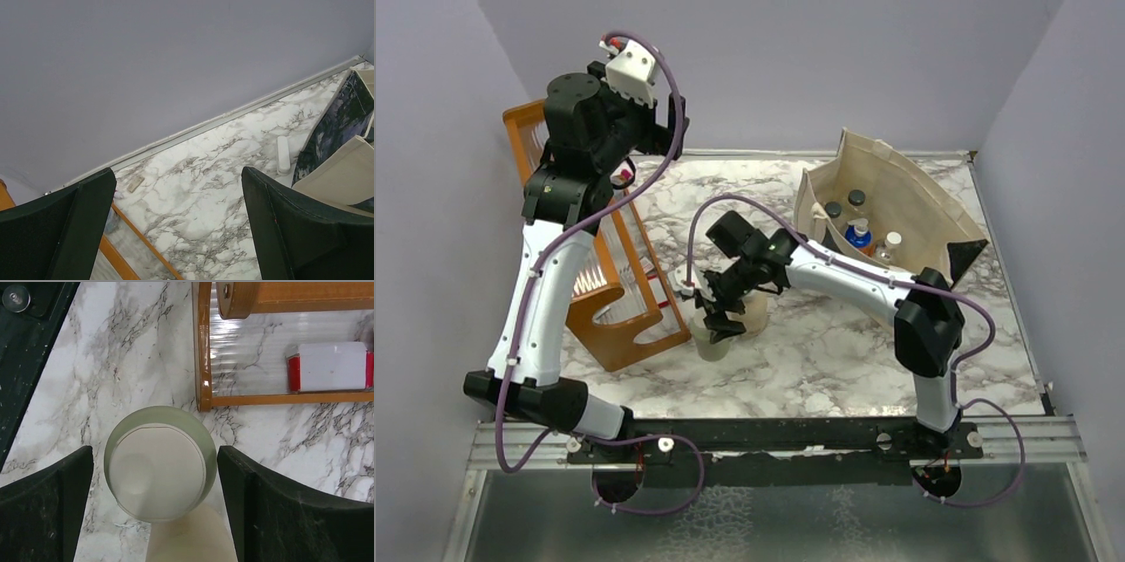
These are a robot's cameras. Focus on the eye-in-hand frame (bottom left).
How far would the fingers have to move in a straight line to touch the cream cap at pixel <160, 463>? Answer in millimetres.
30 millimetres
